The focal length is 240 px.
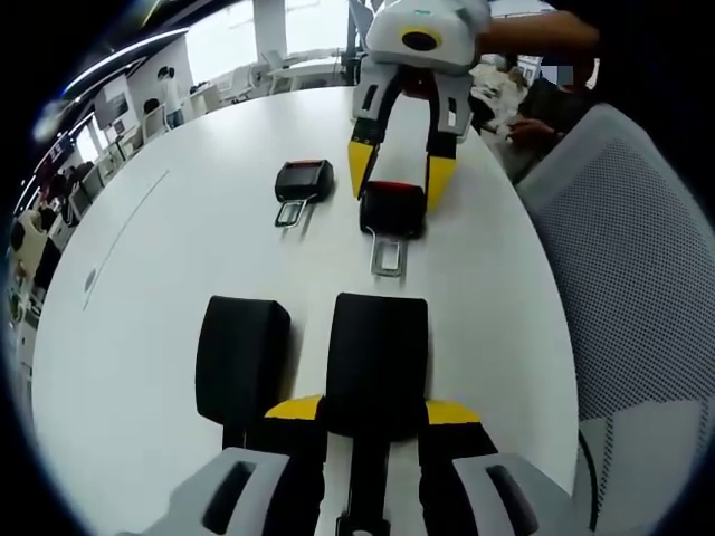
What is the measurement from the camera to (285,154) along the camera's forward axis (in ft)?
0.847

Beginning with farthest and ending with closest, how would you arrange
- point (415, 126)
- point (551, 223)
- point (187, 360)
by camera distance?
point (415, 126) → point (551, 223) → point (187, 360)

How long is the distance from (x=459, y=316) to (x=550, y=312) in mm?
93

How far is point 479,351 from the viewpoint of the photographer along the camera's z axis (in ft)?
0.473

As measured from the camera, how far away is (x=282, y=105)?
1.261ft

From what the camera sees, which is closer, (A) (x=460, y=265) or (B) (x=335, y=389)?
(B) (x=335, y=389)

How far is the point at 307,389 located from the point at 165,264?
0.627 feet

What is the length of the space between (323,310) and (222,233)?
0.427ft

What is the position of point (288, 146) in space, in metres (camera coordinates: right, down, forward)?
(-0.106, -0.187, 0.269)

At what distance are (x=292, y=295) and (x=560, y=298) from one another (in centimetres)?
23.2

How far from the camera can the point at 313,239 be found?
0.612 feet

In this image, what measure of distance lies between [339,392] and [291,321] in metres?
0.068

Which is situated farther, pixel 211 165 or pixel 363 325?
pixel 211 165

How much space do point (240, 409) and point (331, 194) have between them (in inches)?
7.61

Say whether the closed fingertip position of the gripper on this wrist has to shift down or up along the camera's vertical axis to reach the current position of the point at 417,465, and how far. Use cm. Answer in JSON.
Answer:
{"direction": "down", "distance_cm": 4.9}

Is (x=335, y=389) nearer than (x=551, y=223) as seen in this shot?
Yes

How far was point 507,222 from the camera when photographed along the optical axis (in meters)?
0.206

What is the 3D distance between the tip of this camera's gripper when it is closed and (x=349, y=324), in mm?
40

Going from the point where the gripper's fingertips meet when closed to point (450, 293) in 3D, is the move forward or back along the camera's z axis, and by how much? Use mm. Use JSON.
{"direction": "forward", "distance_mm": 50}

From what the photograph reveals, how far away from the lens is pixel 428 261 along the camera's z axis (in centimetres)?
17.8

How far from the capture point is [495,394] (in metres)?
0.129

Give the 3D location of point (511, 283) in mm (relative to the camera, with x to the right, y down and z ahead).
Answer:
(120, -1, 171)

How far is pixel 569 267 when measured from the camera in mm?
174

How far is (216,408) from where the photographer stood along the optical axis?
0.326 feet

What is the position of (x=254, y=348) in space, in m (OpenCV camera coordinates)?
(-0.061, 0.035, 0.115)

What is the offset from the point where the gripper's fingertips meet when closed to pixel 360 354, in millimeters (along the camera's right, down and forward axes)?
(-7, -24, -1)

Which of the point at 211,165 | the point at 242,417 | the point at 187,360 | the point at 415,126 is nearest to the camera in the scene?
the point at 242,417
